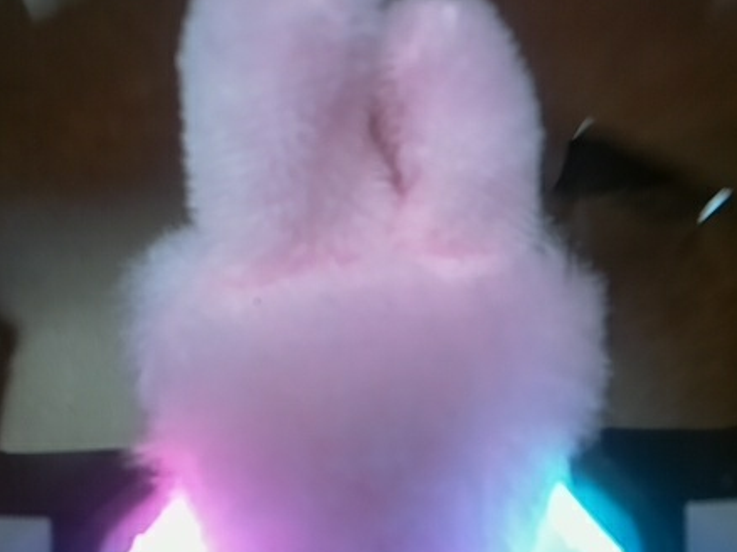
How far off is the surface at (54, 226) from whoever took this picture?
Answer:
Approximately 12.7 centimeters
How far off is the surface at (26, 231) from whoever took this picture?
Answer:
Approximately 12.6 centimeters
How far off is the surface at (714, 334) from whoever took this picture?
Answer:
Approximately 13.4 centimeters
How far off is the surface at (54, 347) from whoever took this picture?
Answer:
Approximately 12.5 centimeters
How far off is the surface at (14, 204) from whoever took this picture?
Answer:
Approximately 12.6 centimeters
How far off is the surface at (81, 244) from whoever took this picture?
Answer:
Approximately 12.8 centimeters
